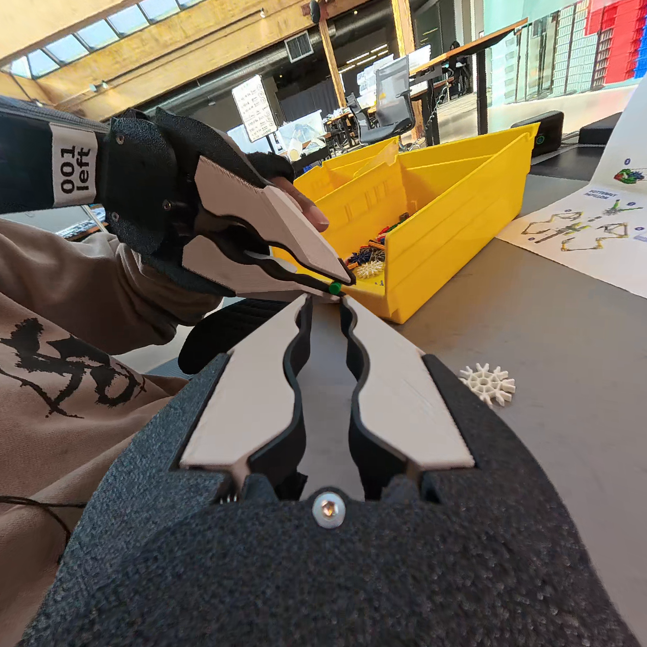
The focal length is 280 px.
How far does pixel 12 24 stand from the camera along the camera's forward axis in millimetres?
3325

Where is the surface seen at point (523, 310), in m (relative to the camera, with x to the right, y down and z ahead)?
(0.181, -0.012, 0.252)

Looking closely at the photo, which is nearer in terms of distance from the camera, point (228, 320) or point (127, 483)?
point (127, 483)

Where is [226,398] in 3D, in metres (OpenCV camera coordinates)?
(-0.027, 0.021, 0.080)

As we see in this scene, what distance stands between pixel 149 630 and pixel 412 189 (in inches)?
22.17

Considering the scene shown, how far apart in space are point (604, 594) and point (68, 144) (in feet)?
0.796

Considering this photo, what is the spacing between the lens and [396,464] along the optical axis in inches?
2.52

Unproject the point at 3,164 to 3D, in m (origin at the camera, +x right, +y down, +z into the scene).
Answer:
(-0.133, -0.066, 0.123)

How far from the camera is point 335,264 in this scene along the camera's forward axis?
15.1 centimetres

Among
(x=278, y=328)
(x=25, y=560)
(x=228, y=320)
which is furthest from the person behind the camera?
(x=228, y=320)

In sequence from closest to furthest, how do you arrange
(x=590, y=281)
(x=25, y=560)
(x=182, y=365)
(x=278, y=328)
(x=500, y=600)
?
1. (x=500, y=600)
2. (x=278, y=328)
3. (x=25, y=560)
4. (x=590, y=281)
5. (x=182, y=365)

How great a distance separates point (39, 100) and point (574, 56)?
27.194ft

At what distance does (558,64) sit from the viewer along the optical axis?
12.463ft

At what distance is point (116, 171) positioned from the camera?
0.555 ft

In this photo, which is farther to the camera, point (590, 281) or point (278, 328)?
point (590, 281)

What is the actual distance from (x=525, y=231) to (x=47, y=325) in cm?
53.3

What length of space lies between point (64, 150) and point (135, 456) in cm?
16.6

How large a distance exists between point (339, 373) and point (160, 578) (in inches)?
9.24

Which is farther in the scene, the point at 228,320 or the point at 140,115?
the point at 228,320

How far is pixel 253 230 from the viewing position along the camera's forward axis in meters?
0.155

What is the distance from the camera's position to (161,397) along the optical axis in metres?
0.339

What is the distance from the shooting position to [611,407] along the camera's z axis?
0.547 ft

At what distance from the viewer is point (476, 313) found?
0.270m
